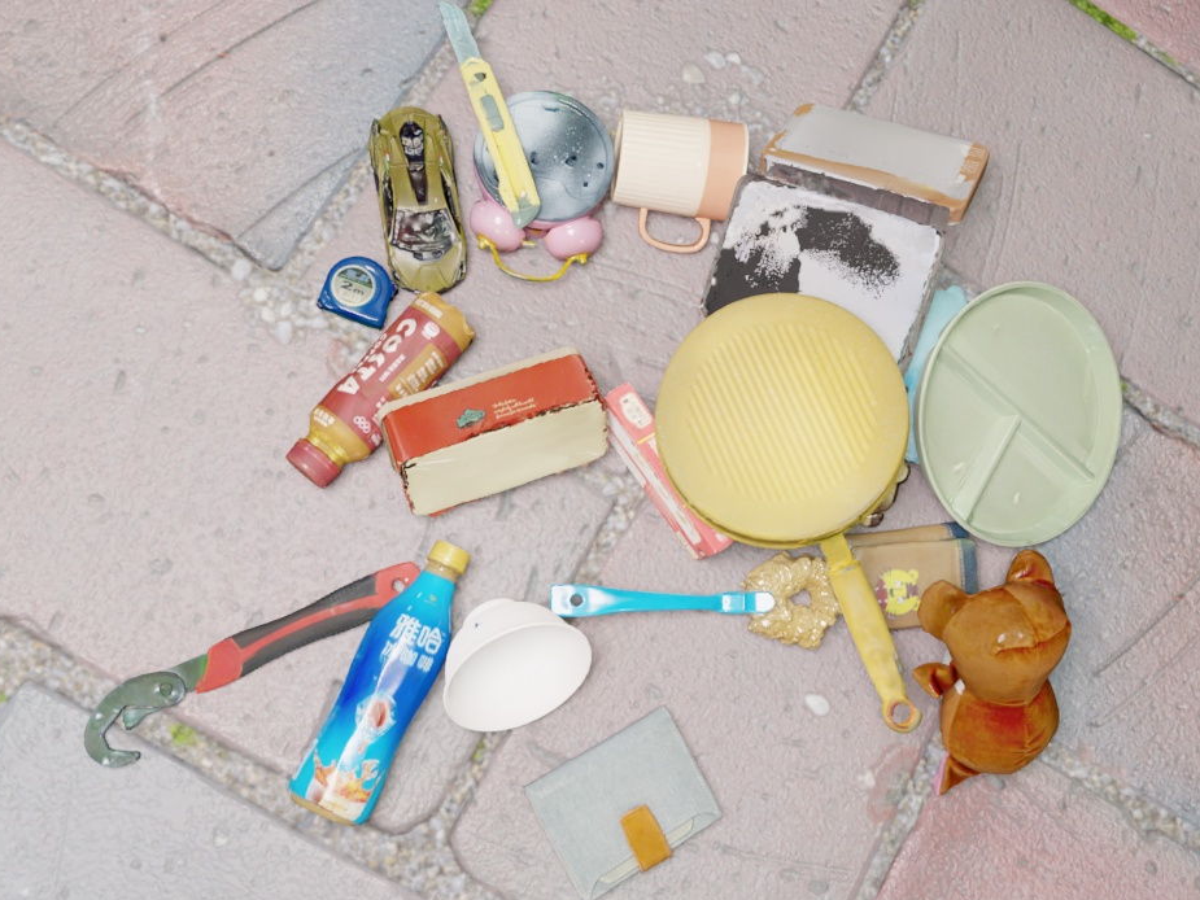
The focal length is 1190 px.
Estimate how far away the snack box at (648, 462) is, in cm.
97.1
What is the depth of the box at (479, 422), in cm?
93.4
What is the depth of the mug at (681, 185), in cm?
102.1
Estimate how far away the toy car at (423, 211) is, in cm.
98.9
